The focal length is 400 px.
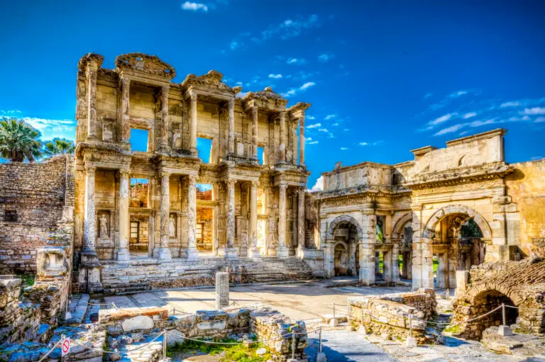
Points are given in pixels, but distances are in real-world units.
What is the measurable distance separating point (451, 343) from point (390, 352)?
2.18 meters

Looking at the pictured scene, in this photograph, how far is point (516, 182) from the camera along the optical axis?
15195 millimetres

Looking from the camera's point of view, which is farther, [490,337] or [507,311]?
[507,311]

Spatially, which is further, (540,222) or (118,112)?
(118,112)

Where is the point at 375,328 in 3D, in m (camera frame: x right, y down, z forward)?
(2.86, 4.09, 11.16)

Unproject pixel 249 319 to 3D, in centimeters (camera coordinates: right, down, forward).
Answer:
(-58, 348, 1008)

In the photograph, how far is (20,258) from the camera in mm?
17953

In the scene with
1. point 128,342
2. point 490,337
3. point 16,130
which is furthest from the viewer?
point 16,130

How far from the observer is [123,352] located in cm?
729

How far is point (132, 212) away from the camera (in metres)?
22.9

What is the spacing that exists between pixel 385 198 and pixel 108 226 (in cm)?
1553

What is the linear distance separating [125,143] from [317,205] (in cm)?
1361

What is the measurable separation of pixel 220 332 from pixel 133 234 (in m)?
22.5

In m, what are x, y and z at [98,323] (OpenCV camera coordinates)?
(-3.73, 3.05, 8.62)

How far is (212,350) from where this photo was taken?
8.80 m

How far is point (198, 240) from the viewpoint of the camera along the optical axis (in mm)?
32062

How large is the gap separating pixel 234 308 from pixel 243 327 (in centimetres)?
72

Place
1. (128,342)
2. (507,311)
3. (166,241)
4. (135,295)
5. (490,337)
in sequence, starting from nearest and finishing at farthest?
(128,342), (490,337), (507,311), (135,295), (166,241)

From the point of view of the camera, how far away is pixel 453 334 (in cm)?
1141

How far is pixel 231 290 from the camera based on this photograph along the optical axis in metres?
19.3

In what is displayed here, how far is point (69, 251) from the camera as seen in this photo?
1712 centimetres

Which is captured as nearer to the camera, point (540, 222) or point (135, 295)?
point (540, 222)

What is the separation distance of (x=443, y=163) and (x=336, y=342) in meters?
10.8
